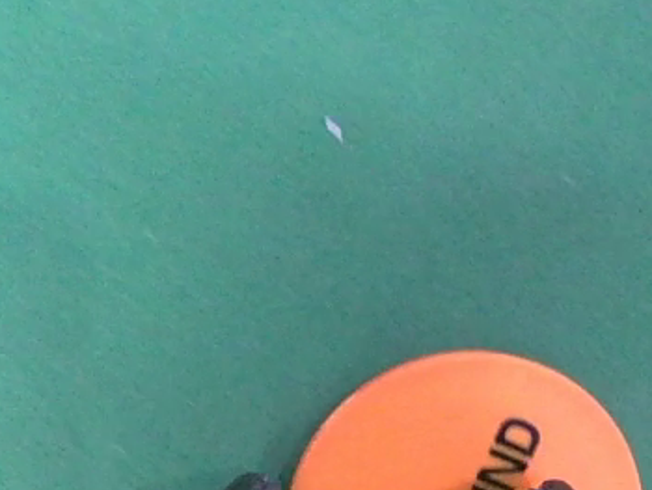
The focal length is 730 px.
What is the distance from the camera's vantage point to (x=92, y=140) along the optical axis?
9.3 centimetres

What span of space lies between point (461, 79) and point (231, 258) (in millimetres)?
37

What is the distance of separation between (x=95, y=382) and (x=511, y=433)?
5.3 cm

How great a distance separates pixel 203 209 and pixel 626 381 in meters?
0.061

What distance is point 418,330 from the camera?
9.5cm

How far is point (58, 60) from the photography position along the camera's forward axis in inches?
3.66

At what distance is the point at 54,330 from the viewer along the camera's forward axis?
0.311 ft

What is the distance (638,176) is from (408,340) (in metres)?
0.038

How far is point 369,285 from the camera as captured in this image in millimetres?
95

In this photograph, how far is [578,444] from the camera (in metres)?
0.092

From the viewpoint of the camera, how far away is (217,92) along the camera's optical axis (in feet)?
0.306

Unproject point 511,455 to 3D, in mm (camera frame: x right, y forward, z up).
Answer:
(24, 91, -27)

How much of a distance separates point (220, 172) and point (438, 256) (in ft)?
0.098

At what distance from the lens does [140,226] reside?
9.4 centimetres

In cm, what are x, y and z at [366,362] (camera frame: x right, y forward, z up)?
(0.5, 9.6, -1.5)

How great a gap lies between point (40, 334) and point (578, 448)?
7.0 cm

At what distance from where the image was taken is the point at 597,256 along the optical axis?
9.5cm

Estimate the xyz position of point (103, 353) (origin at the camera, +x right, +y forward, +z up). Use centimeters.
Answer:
(-2.8, 9.5, -1.4)
